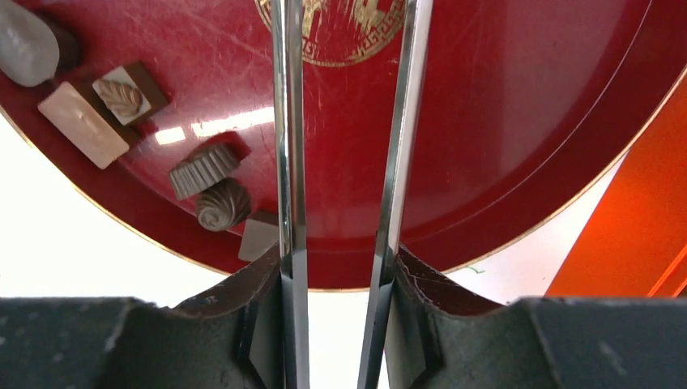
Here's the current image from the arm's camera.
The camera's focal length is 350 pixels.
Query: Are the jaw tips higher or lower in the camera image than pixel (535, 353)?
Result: Higher
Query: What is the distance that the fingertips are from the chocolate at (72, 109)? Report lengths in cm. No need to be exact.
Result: Roughly 13 cm
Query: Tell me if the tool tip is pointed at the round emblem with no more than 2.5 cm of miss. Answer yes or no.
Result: No
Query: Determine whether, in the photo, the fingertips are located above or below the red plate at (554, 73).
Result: Below
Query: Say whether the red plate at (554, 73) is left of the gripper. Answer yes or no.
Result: No
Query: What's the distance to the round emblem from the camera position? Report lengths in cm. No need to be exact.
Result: Roughly 16 cm
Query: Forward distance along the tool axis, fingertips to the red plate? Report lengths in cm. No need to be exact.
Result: Roughly 7 cm
